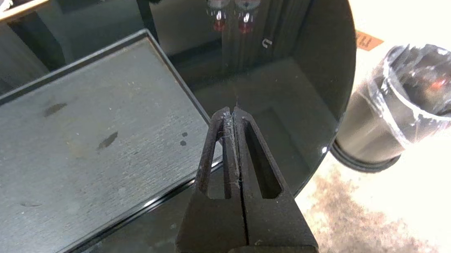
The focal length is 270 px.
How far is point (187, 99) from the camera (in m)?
0.379
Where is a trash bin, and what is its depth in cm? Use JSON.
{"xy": [387, 123], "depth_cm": 55.9}
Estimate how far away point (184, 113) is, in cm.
37.0
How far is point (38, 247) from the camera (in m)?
0.301
